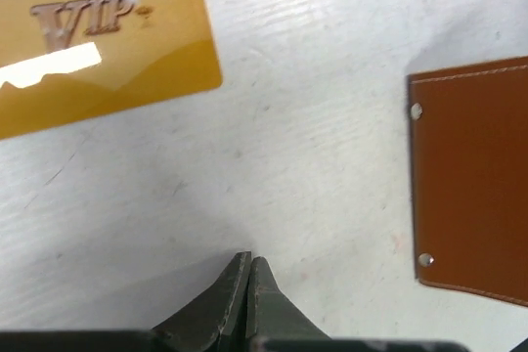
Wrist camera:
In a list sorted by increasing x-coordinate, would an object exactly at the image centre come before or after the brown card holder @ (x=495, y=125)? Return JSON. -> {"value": "before"}
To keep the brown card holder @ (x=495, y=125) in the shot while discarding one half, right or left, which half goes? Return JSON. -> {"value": "left"}
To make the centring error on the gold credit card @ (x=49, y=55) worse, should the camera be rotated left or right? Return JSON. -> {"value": "right"}
